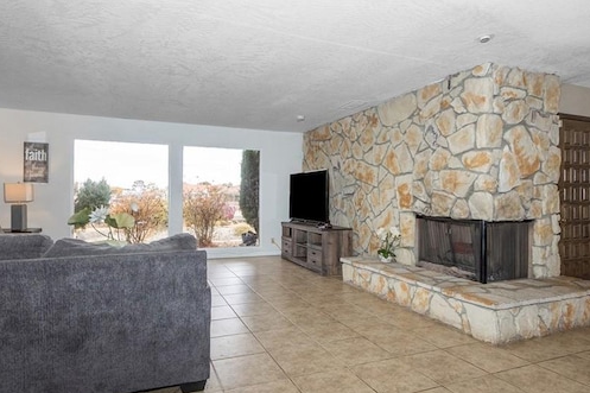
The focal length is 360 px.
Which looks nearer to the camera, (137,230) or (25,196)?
(25,196)

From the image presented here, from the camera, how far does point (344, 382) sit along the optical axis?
235 cm

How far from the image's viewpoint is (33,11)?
2.44m

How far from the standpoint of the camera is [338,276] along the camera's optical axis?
5.48m

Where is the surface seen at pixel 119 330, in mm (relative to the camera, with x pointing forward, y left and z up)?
(2020, 975, -742)

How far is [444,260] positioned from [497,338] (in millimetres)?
1175

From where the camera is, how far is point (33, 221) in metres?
5.78

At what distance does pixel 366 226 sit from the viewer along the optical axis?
5413 mm

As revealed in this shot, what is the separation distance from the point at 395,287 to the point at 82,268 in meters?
3.12

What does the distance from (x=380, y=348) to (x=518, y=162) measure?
7.50 feet

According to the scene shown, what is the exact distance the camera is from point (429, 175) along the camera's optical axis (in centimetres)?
419

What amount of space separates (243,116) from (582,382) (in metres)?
5.09

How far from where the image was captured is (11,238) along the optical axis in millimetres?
1941

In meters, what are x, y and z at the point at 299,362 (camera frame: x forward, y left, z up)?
(2.63, -0.03, -1.19)

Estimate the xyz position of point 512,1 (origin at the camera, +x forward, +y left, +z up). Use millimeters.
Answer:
(2325, -1412, 1268)

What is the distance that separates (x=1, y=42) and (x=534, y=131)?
5.02m

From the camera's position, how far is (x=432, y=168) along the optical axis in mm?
4127

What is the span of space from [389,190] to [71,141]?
5131mm

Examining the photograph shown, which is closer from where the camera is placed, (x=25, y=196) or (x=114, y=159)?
(x=25, y=196)

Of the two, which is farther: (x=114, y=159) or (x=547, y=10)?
(x=114, y=159)

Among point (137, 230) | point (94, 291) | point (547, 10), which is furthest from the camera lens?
point (137, 230)

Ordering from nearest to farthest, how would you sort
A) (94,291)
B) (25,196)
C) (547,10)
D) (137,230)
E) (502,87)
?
(94,291), (547,10), (502,87), (25,196), (137,230)

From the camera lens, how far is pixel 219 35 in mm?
2830
